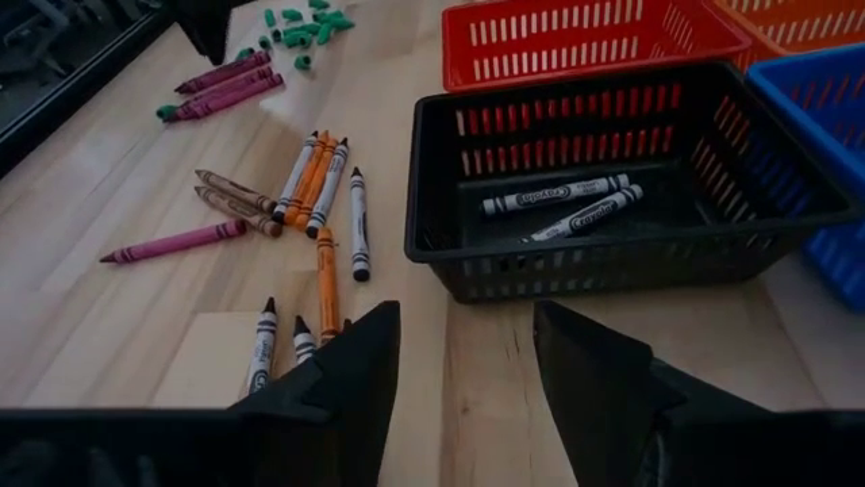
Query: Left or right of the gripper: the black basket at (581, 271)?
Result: right
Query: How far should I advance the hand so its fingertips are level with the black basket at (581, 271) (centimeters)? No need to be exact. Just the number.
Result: 7
